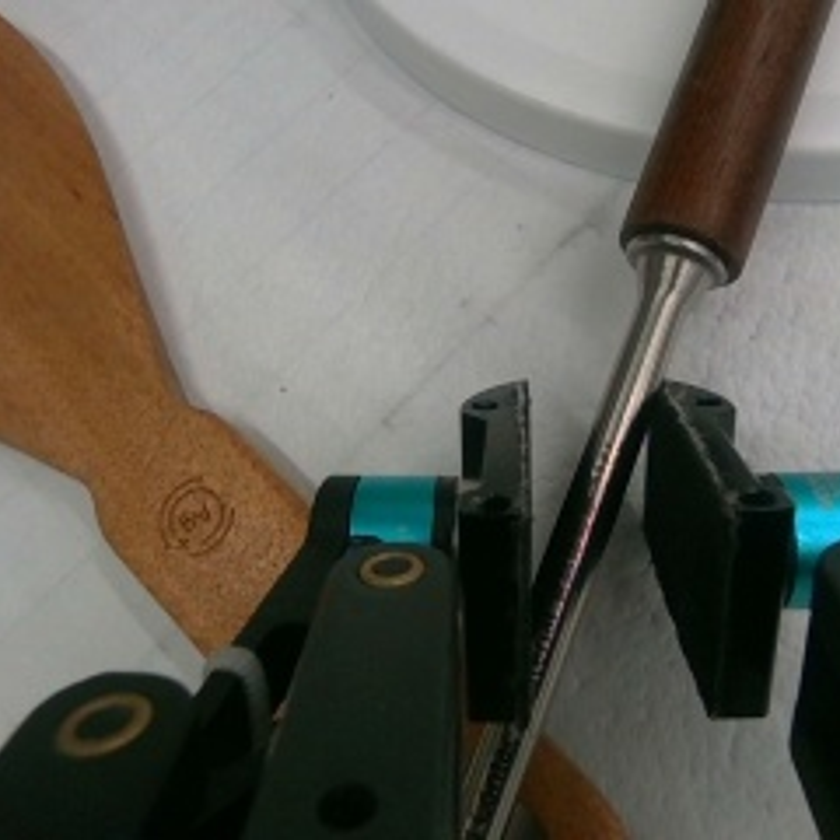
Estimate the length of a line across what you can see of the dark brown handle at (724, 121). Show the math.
Physical span ~ 1.5 cm
Edge pixels: (670, 102), (786, 143)
Apparent span = sqrt((786 - 670)**2 + (143 - 102)**2) = 123 px
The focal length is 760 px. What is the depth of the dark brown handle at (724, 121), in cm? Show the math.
Depth = focal length * physical span / apparent span = 760 * 1.5 / 123 = 9.3 cm
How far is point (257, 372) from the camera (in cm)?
12.8
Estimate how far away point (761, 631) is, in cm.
7.0
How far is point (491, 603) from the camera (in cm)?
7.1
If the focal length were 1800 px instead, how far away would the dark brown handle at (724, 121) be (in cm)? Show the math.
Depth = focal length * physical span / apparent span = 1800 * 1.5 / 123 = 22.0 cm
